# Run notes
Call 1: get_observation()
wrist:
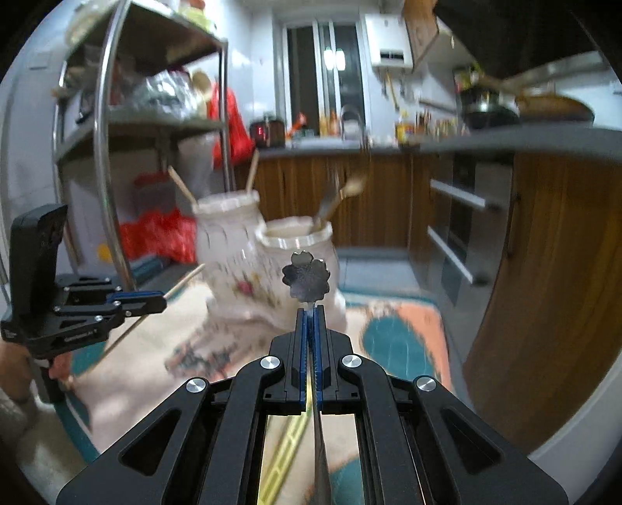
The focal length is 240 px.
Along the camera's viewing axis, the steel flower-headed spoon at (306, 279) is 12.9 cm out.
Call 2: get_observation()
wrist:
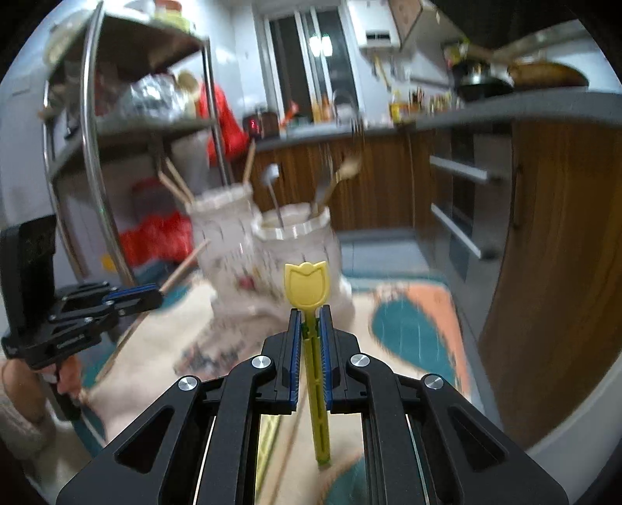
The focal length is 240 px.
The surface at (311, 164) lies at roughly 145.7 cm from the camera.
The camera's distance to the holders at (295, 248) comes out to 21.4 cm.
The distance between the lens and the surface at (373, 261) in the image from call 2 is 142.7 cm.
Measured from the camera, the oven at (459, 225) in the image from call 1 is 71.8 cm away.
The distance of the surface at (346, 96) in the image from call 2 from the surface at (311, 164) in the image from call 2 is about 91.2 cm.
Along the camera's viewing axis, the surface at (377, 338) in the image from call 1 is 25.3 cm out.
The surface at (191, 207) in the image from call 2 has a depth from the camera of 22.6 cm.
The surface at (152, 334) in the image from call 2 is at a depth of 27.3 cm.
